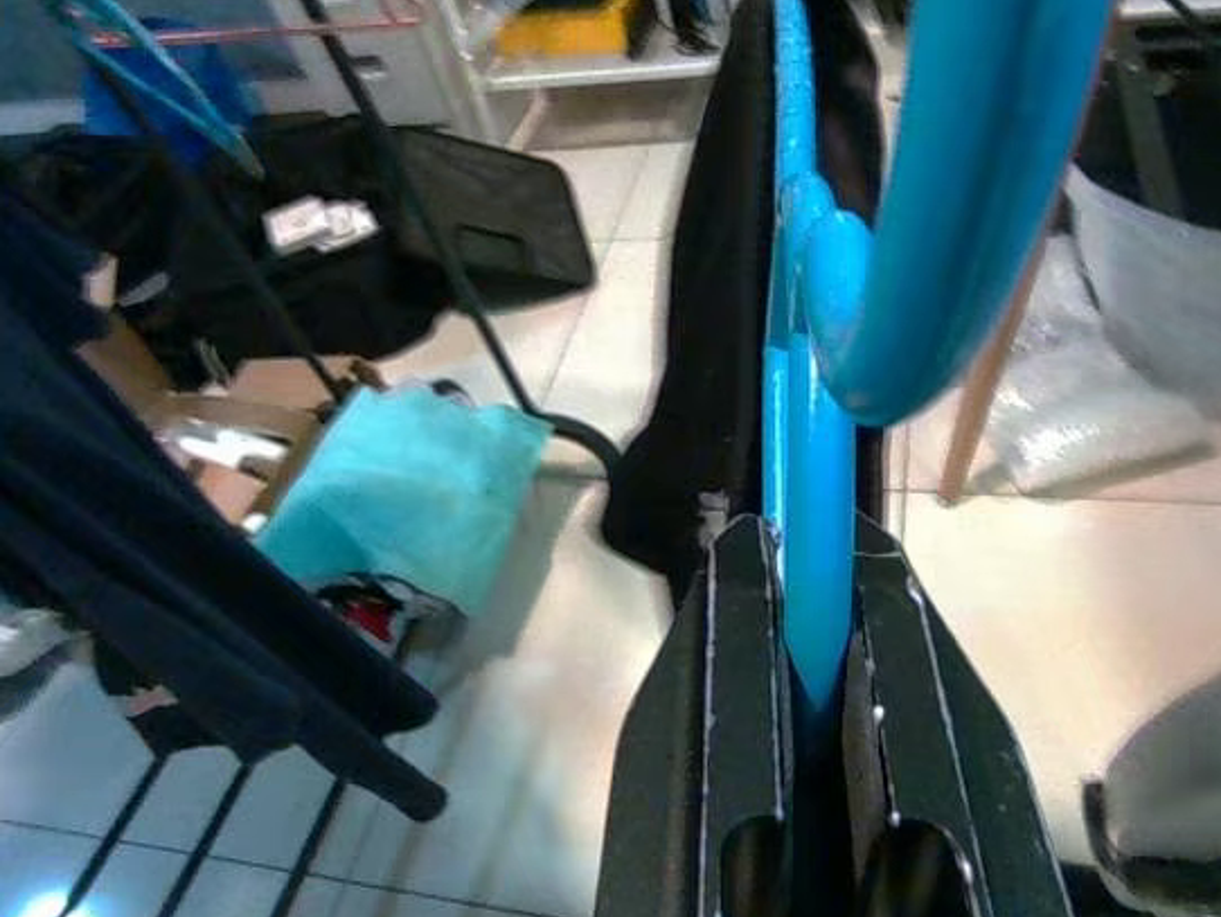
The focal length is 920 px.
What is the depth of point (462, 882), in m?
0.967
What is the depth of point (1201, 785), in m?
0.504
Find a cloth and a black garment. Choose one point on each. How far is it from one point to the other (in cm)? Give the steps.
Cloth: pixel (413, 474), depth ≈ 108.1 cm
Black garment: pixel (107, 526), depth ≈ 56.3 cm
Offset in the image plane ≈ 1.8 cm
Depth offset = 108.1 - 56.3 = 51.8 cm
Distance = √(offset in the image plane² + depth offset²) = √(1.8² + 51.8²) = 51.8 cm
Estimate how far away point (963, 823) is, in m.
0.064
